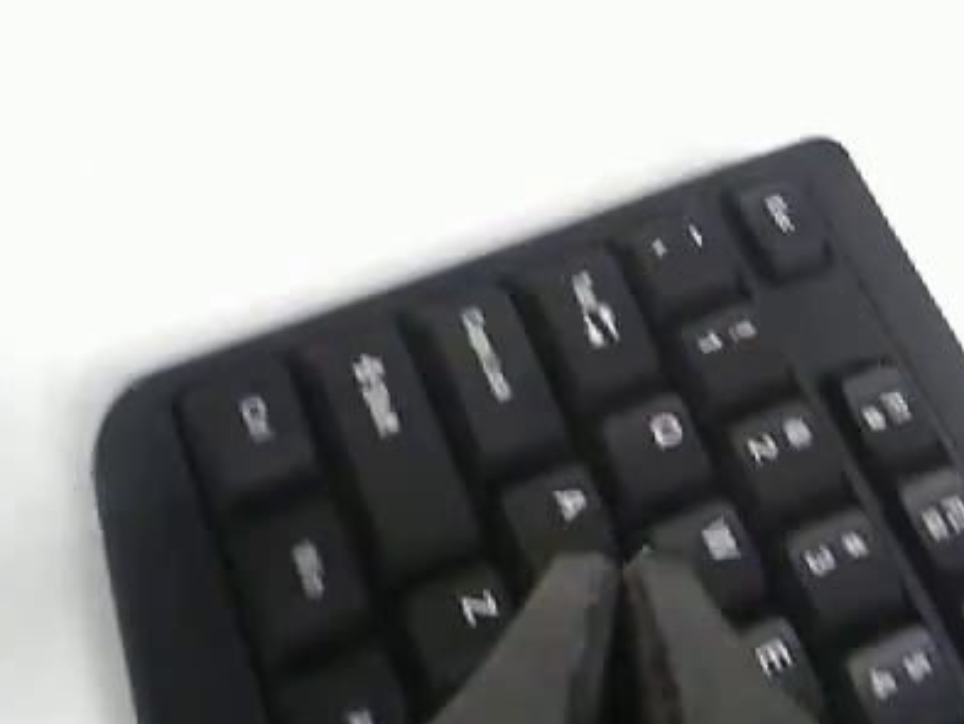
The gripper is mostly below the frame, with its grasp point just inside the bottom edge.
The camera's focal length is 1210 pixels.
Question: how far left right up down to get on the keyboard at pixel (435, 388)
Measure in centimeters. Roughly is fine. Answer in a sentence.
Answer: The lateral and vertical move bringing the gripper in line with the keyboard at pixel (435, 388) is 3 centimetres to the left and 0 centimetres up.

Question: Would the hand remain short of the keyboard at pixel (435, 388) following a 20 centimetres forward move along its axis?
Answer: no

